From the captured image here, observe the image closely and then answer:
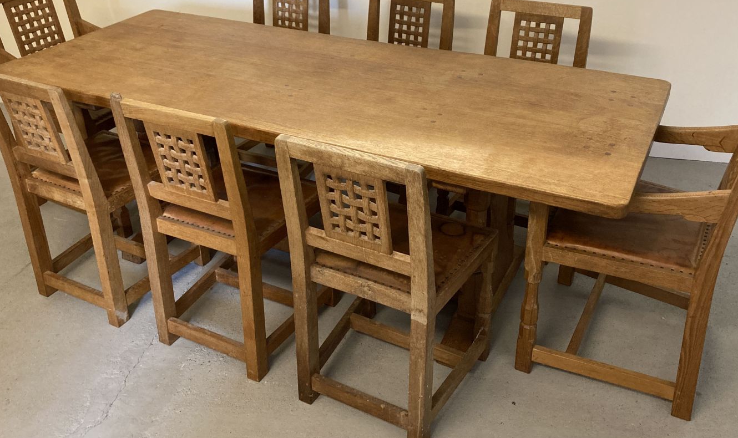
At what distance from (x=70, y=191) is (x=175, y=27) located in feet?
3.39

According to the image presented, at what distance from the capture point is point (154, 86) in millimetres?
2540

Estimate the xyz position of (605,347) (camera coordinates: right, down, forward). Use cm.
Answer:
(87, 47, 254)

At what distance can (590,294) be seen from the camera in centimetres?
266

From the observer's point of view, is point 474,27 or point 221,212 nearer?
point 221,212

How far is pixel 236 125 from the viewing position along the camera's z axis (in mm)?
2238

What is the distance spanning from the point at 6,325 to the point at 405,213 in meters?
1.66

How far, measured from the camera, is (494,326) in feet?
8.70

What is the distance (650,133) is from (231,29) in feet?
6.31

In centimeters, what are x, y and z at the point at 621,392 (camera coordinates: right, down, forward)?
(85, 59, 234)

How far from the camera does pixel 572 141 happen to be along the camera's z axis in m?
2.09

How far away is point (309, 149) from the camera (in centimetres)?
176

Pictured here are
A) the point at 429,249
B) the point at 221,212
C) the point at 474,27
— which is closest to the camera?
the point at 429,249

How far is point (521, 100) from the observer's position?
2395 mm

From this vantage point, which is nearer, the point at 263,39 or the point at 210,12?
the point at 263,39

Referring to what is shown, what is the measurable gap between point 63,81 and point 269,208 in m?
0.94

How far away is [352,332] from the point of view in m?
2.64

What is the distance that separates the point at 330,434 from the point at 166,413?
0.56 meters

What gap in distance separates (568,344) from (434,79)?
42.6 inches

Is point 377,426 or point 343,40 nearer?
point 377,426

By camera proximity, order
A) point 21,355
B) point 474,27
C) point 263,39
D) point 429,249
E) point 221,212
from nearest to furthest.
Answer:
point 429,249
point 221,212
point 21,355
point 263,39
point 474,27

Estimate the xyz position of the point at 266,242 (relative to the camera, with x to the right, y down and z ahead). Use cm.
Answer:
(-34, 8, 230)

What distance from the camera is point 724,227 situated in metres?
1.88
